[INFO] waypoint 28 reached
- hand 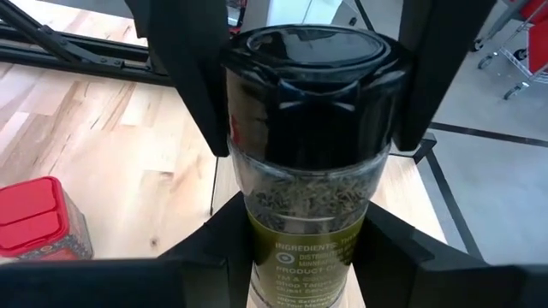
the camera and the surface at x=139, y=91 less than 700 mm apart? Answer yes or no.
yes
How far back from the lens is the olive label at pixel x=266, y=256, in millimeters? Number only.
86
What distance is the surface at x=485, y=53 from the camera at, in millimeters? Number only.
2734
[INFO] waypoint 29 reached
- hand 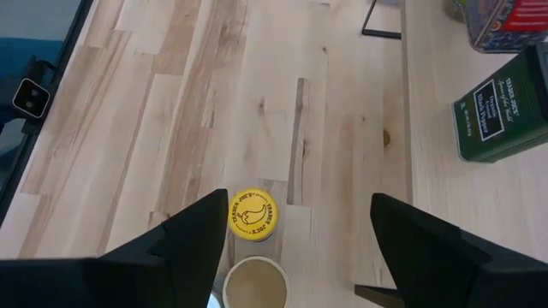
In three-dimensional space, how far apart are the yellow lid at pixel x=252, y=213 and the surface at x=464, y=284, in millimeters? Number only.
210
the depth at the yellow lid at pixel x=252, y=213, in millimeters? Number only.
260
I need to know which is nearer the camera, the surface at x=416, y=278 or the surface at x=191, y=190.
surface at x=416, y=278
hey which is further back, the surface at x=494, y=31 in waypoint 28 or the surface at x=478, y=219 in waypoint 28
surface at x=494, y=31 in waypoint 28
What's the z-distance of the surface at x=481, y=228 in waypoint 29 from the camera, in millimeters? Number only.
221
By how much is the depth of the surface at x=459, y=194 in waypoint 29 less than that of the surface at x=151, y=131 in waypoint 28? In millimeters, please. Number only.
179
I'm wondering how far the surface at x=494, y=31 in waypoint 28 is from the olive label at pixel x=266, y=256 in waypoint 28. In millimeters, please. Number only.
3551
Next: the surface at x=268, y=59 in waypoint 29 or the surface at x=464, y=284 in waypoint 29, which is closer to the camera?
surface at x=464, y=284 in waypoint 29
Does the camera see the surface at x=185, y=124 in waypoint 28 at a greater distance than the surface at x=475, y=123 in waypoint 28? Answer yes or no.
no
